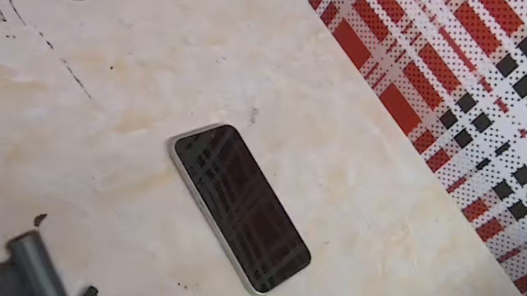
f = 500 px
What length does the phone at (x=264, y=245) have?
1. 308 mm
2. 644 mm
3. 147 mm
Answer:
3.
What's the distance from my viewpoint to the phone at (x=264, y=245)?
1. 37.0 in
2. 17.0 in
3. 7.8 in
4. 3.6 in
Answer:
2.
